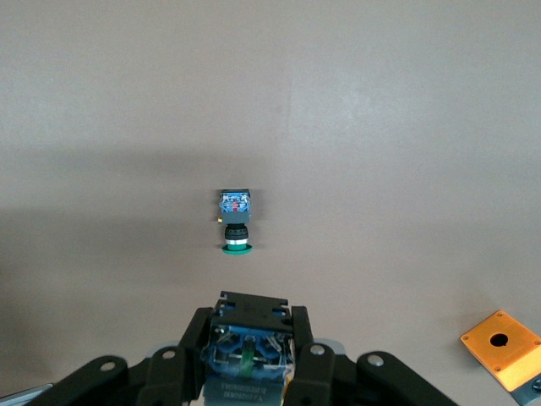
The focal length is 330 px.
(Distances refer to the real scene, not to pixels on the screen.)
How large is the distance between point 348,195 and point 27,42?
0.416 m

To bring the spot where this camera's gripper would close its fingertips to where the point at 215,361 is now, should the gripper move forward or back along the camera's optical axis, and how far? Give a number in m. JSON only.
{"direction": "back", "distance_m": 0.034}

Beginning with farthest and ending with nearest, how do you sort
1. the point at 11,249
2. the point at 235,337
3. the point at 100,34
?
the point at 11,249
the point at 100,34
the point at 235,337

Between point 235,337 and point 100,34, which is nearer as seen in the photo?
point 235,337

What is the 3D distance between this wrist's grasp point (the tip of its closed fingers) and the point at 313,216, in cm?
27.2

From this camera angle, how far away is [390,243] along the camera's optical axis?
0.437 metres

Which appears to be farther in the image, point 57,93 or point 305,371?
point 57,93

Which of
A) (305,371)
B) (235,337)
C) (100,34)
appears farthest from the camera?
(100,34)

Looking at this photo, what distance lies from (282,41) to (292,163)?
0.142 metres

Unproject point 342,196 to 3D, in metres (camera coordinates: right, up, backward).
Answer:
(0.090, 0.010, -0.421)

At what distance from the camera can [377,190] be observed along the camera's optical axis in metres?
0.421

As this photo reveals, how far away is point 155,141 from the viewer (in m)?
0.396

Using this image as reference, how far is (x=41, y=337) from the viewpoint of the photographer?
0.444 m

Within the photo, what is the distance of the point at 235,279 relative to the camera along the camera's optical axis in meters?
0.438

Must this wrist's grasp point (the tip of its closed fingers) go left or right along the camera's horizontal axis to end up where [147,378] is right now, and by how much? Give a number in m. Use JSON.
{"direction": "left", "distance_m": 0.028}

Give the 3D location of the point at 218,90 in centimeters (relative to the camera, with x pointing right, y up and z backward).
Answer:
(-6.4, 13.5, -38.6)

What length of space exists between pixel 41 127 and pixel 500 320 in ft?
2.130

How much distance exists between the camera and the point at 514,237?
442mm

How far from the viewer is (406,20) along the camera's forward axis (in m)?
0.377

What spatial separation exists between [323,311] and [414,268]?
138 millimetres

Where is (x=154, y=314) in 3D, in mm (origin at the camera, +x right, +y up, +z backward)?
(-161, -150, -444)

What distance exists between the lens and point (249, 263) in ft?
1.427

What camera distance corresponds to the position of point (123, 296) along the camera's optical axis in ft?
1.433

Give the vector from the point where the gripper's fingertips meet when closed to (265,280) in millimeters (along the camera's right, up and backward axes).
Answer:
(2, -43, -277)

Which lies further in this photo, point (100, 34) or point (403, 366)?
point (100, 34)

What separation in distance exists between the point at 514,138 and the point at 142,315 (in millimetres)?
541

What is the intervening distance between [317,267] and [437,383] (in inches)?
10.54
